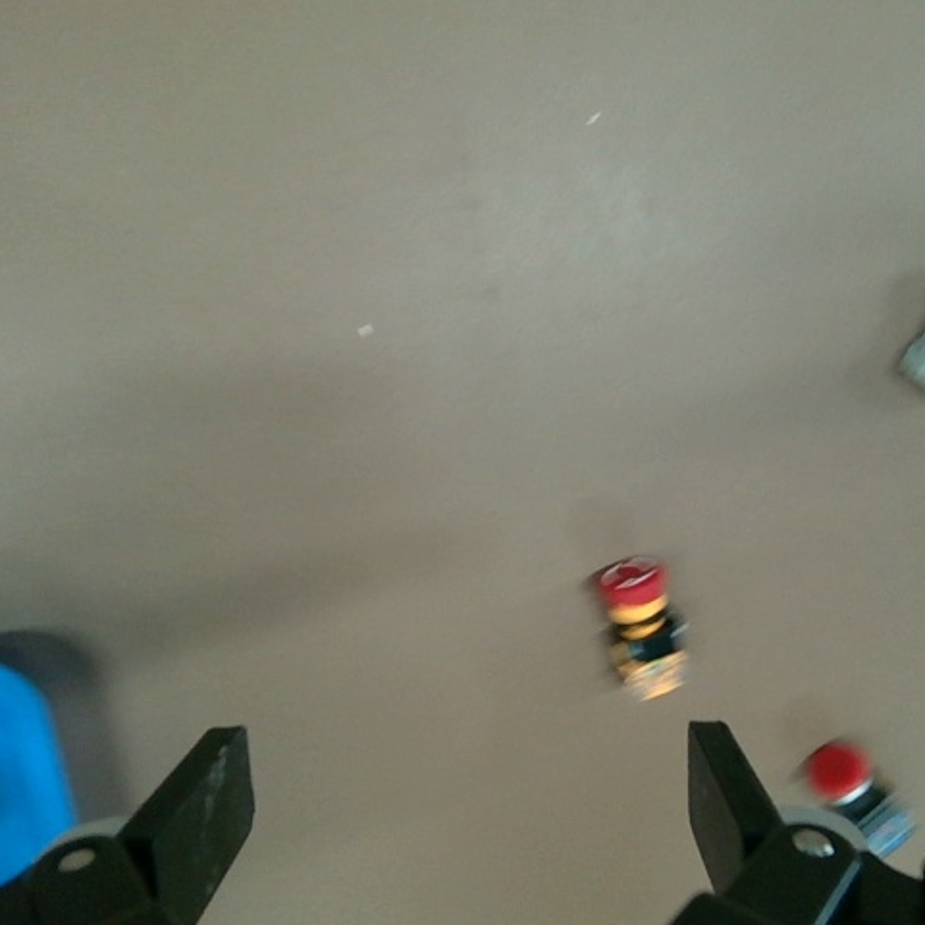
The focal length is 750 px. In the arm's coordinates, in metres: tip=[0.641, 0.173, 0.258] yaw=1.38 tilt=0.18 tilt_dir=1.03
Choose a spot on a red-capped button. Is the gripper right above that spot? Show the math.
Red-capped button: at (837, 769)
Spot straight below the gripper: (414, 492)
Offset right in the picture ~ 0.266 m
Offset up in the picture ~ -0.197 m
Picture right, in the arm's axes = (cos(yaw), sin(yaw)) = (cos(1.38), sin(1.38)) = (0.190, 0.982)
Picture up, in the arm's axes = (-sin(yaw), cos(yaw)) = (-0.982, 0.190)
Move = offset right * picture right + offset up * picture up = 0.266 * (0.190, 0.982) + (-0.197) * (-0.982, 0.190) = (0.244, 0.224) m
Target = tip + move = (0.641, 0.173) + (0.244, 0.224) = (0.885, 0.397) m
Length of the move = sqrt(0.244**2 + 0.224**2) = 0.331 m
Lined up (within 0.02 m)? 0.331 >= 0.02, so no
